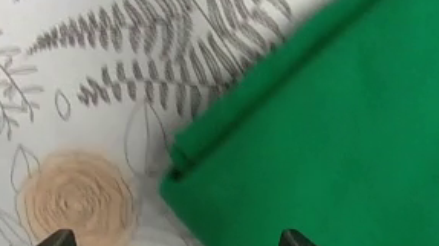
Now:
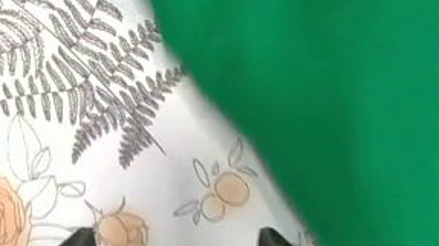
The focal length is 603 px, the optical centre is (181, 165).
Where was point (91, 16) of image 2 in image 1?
[255, 5]
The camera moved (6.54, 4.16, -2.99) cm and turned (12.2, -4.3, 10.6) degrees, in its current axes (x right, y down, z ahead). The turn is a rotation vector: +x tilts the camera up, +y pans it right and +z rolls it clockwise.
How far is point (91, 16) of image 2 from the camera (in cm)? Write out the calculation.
In image 1: (255, 5)
Lens distortion: small
With the camera's turn undone = (255, 5) rotated by (-12.2, 4.3, -10.6) degrees = (280, 121)
Shift in x = 280 - 91 = 189 px
Pixels from centre = 280 - 181 = 99 px
Depth = (focal length × move right - pixels from centre × move ahead) / shift = (603 × 6.54 - 99 × (-2.99)) / 189 = (3943.62 - (-296.01)) / 189 = 4239.63 / 189 = 22.4 cm
